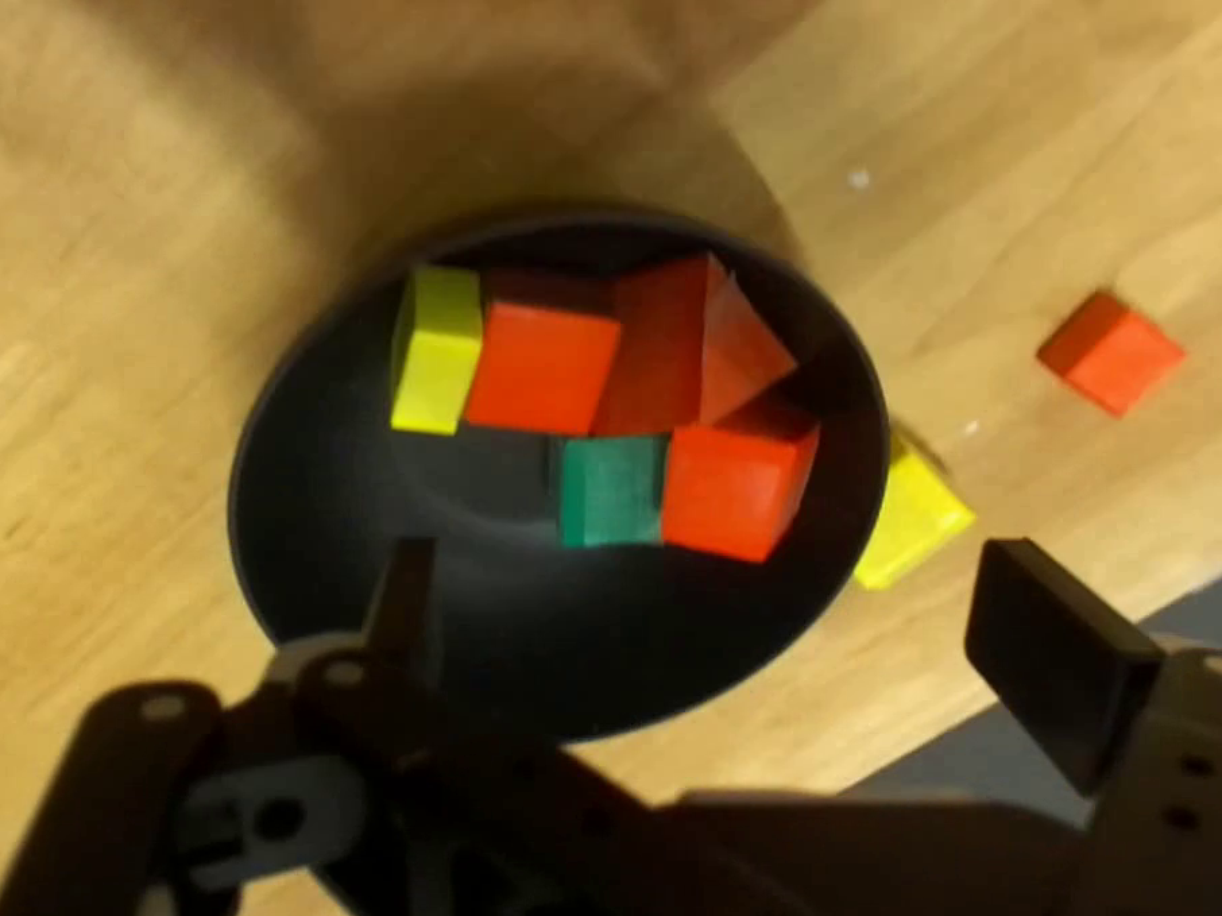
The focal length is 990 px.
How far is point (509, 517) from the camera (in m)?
0.327
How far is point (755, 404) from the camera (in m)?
0.272
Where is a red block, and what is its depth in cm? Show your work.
Pixel: (738, 486)
Edges: (664, 484), (799, 498)
Size in the image = sqrt((799 - 664)^2 + (498 - 484)^2) = 136 px
True size ≈ 3.8 cm
Distance from the camera = focal length * true size / size in the image = 990 * 3.8 / 136 = 27.7 cm
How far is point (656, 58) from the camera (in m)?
0.255
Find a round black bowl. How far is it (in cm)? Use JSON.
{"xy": [318, 541], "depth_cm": 29.4}
